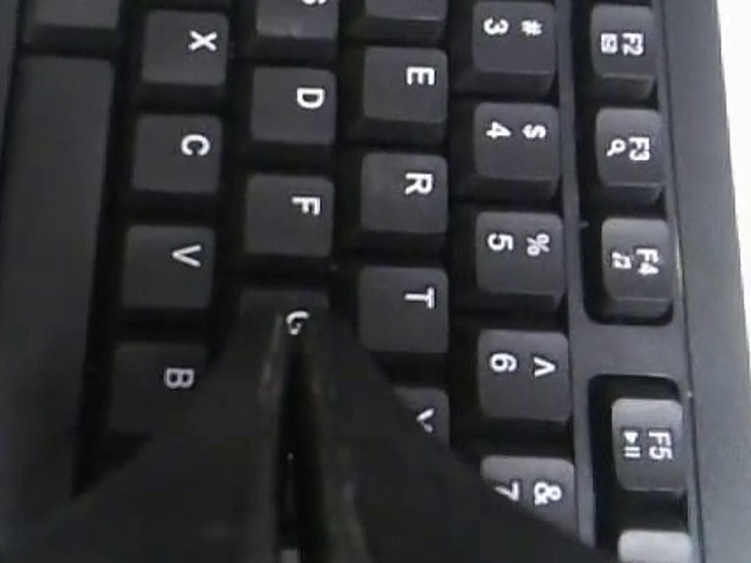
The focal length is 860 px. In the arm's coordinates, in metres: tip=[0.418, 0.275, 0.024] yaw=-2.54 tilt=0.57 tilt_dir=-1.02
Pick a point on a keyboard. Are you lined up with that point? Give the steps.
Keyboard: pixel (363, 53)
Going straight down, the gripper lands at: (285, 412)
Error right in the picture ≈ 0.012 m
Error up in the picture ≈ 0.060 m
Picture right, in the arm's axes = (cos(yaw), sin(yaw)) = (cos(-2.54), sin(-2.54)) = (-0.824, -0.566)
Picture up, in the arm's axes = (-sin(yaw), cos(yaw)) = (0.566, -0.824)
Move = error right · picture right + error up · picture up = 0.012 · (-0.824, -0.566) + 0.060 · (0.566, -0.824) = (0.024, -0.056) m
Goal = tip + move = (0.418, 0.275) + (0.024, -0.056) = (0.442, 0.219) m
Distance to move = √(0.024² + (-0.056)²) = 0.061 m
Lined up (within 0.02 m)? 0.061 ≥ 0.02, so no
